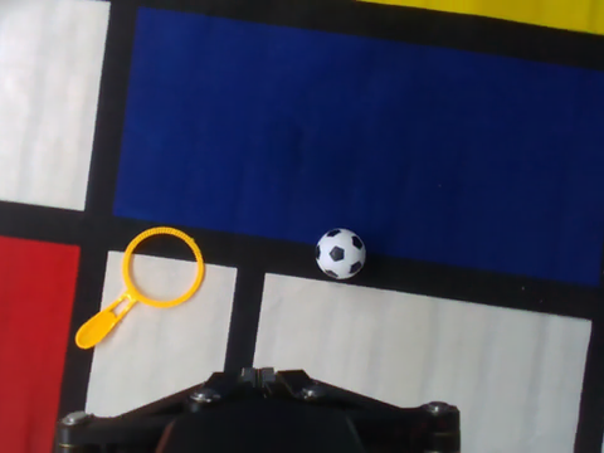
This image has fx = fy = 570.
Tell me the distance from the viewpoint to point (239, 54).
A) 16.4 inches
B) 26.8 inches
A

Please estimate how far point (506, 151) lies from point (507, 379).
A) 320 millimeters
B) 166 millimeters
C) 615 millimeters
B

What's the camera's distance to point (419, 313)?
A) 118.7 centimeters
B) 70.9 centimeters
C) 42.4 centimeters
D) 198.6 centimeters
C

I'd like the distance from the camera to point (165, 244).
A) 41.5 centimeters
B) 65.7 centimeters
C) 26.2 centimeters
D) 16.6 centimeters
A

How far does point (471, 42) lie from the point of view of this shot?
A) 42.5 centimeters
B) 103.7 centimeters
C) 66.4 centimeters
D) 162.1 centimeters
A

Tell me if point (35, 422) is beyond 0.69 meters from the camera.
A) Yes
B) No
B

